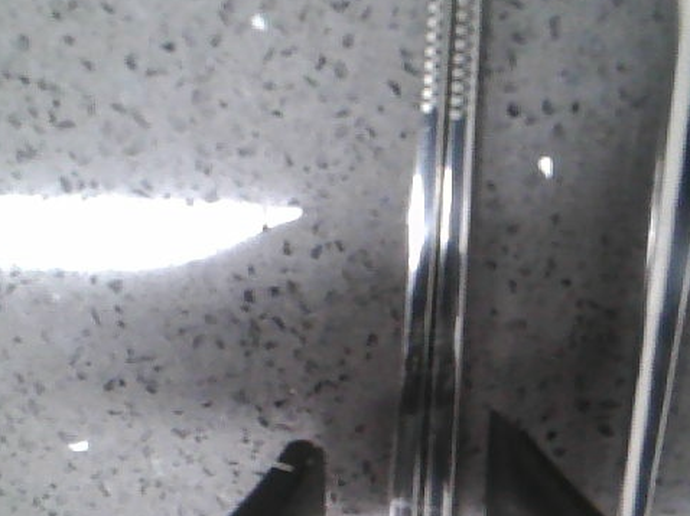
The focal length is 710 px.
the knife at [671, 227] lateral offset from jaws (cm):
right 4
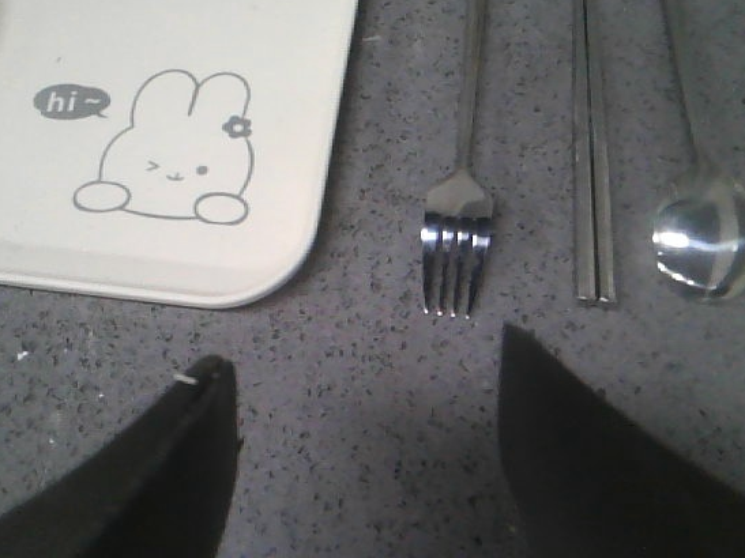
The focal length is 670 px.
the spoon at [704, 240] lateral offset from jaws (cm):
right 12
